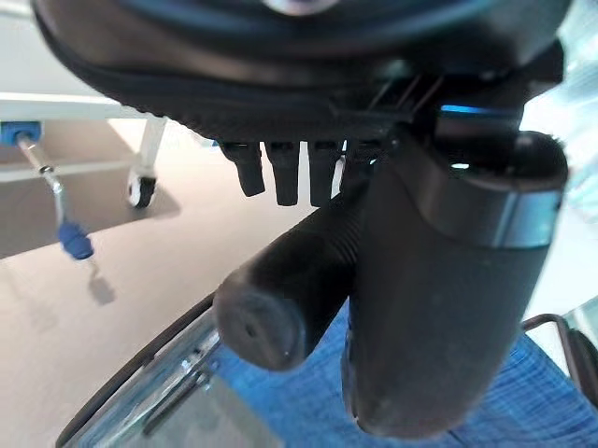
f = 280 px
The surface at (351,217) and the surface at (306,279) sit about 2.5 cm from each other.
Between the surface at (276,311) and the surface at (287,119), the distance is 4.4 cm.
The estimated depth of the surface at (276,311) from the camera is 6.0 cm.
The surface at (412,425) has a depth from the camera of 6.2 cm.
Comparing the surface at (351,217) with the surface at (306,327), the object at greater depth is the surface at (351,217).
